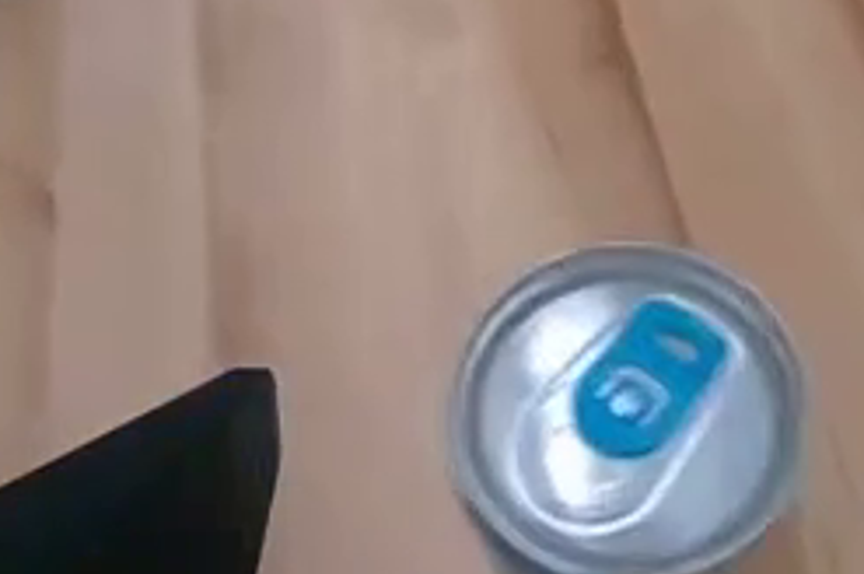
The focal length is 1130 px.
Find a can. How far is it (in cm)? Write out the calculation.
Location: (627, 393)
Opposite edges: (456, 476), (799, 476)
Span in pixels = 799 - 456 = 343 px
Real span ≈ 4.8 cm
Depth = focal length × real span / span in pixels = 1130 × 4.8 / 343 = 15.8 cm
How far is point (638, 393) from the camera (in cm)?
16.1
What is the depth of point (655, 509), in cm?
15.2
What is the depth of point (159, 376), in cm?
31.3
